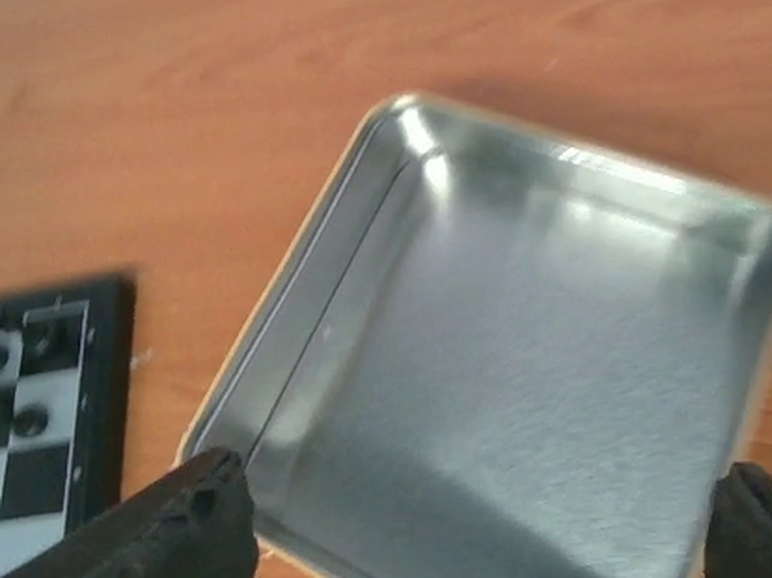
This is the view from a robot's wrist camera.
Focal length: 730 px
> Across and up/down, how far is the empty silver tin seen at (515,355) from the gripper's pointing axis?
Right 13 mm; down 115 mm.
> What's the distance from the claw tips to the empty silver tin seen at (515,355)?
Roughly 217 mm.
